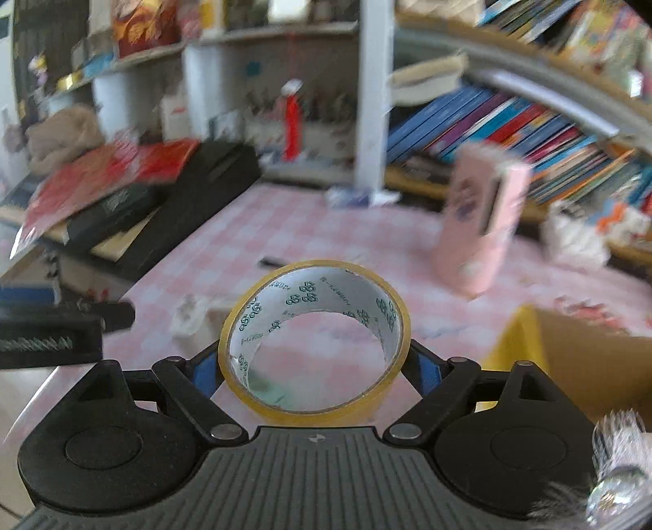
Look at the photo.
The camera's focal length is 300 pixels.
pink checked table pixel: (285, 228)
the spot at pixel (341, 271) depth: 139 mm
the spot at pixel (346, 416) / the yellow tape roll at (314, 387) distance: 149 mm
